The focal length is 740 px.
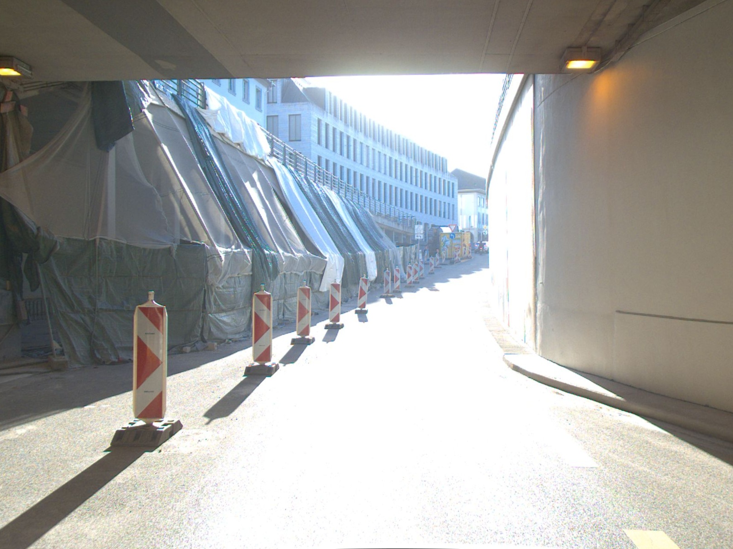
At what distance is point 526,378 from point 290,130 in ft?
219

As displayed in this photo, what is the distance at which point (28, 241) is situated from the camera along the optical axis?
466 inches

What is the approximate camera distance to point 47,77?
12.1 m

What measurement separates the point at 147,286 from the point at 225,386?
4.24 metres

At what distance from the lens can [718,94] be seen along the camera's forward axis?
315 inches

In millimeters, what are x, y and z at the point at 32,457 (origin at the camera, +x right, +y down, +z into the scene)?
(-2786, 1458, 6304)

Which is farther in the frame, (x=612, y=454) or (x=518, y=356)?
(x=518, y=356)

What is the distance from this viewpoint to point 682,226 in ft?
27.6

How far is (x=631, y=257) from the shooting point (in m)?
9.61

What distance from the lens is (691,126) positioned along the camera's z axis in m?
8.45

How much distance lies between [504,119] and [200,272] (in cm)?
880

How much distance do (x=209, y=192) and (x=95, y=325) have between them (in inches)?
217

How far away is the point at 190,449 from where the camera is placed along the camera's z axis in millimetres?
6562

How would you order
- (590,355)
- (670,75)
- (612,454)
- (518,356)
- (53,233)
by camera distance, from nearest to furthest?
(612,454) < (670,75) < (590,355) < (53,233) < (518,356)

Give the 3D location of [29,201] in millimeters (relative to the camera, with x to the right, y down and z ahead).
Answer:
(-5438, -1127, 12152)

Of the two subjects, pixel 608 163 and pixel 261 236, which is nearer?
pixel 608 163

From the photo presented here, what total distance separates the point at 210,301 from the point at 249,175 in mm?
8345

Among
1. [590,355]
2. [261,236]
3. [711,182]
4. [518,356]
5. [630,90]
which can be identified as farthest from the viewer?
[261,236]

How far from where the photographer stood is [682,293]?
8.64m

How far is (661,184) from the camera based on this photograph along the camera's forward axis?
29.5 feet

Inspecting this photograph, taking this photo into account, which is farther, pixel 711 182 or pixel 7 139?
pixel 7 139

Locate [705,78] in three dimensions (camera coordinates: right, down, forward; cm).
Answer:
(382, -210, 819)

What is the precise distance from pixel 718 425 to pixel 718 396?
3.09 feet
